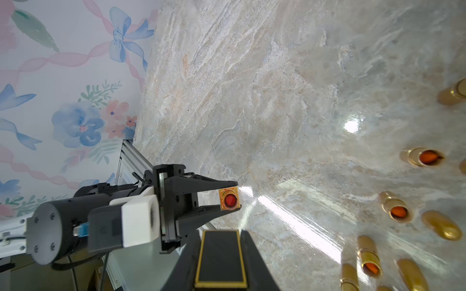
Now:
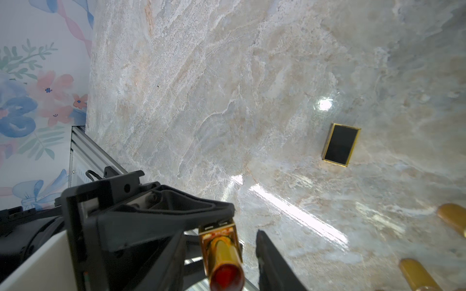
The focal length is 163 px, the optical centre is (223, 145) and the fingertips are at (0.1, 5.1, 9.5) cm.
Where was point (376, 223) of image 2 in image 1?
[339, 208]
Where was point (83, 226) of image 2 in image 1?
[160, 185]
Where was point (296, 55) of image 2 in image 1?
[280, 89]
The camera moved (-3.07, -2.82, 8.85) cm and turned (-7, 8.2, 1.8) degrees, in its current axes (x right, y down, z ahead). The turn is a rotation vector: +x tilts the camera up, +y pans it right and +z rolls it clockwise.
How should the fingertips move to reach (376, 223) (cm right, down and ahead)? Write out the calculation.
In image 1: (339, 208)
Lens distortion: small
Without the rotation = (339, 208) rotated by (7, -8.2, -1.8) degrees = (305, 179)
Shift in x = 305 - 376 = -71 px
Pixels from centre = 305 - 223 = 82 px
Depth = (focal length * move right - pixels from centre * move ahead) / shift = (163 * (-3.07) - 82 * 8.85) / (-71) = (-500.41 - 725.7) / (-71) = -1226.11 / (-71) = 17.3 cm
Right of the camera ~ 16.4 cm
Down from the camera ~ 7.8 cm
From the fingertips = (right, down, depth) - fingertips = (16.4, 7.8, 17.3) - (0.1, 5.1, 9.5) = (16.3, 2.7, 7.8) cm
Is that point where the fingertips would close? no
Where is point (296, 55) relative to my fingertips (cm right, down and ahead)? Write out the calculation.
In image 1: (280, 89)
Lens distortion: small
Without the rotation = (280, 89) rotated by (7, -8.2, -1.8) degrees = (255, 67)
Shift in x = 255 - 296 = -41 px
Pixels from centre = 255 - 223 = 32 px
Depth = (focal length * move right - pixels from centre * move ahead) / shift = (163 * (-3.07) - 32 * 8.85) / (-41) = (-500.41 - 283.2) / (-41) = -783.61 / (-41) = 19.1 cm
Right of the camera ~ 8.7 cm
Down from the camera ~ -9.9 cm
From the fingertips = (right, down, depth) - fingertips = (8.7, -9.9, 19.1) - (0.1, 5.1, 9.5) = (8.6, -15.0, 9.6) cm
Is that point where the fingertips would close? no
